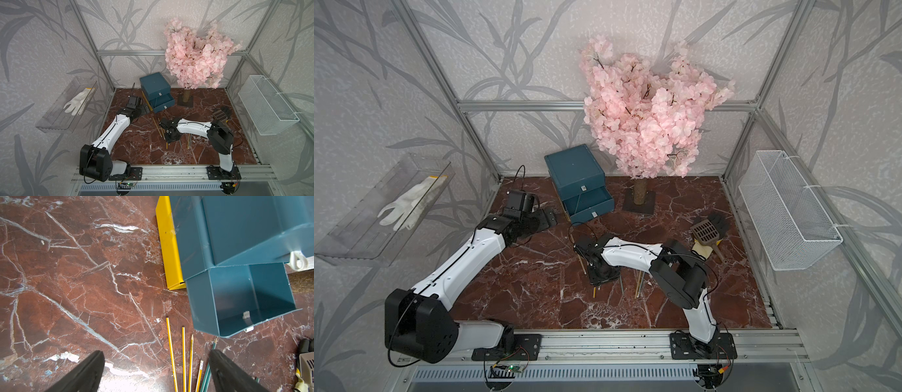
Q: sideways offset the yellow drawer at x=168, y=255 vs gripper
(in millimetres) Tell me briefly.
A: 27 millimeters right, more or less.
Q: What's the forward offset of the yellow drawer at x=168, y=255 from the fingertips along the tool axis? (in millimetres) Tell me briefly.
A: Around 196 millimeters forward.
